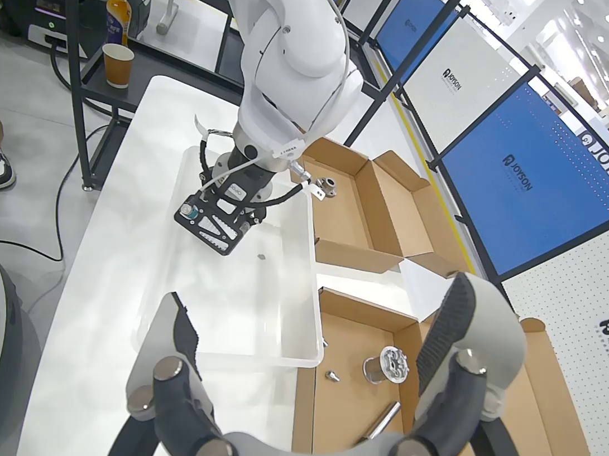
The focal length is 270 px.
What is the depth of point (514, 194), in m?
2.021
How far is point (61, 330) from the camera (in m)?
0.266
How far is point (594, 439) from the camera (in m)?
1.218
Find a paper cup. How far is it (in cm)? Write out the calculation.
Location: (117, 57)
Endpoints: (118, 44), (118, 87)
Apparent size = 87 - 44 = 43 px
Actual size ~ 10.4 cm
Distance = focal length * actual size / apparent size = 270 * 10.4 / 43 = 65.3 cm
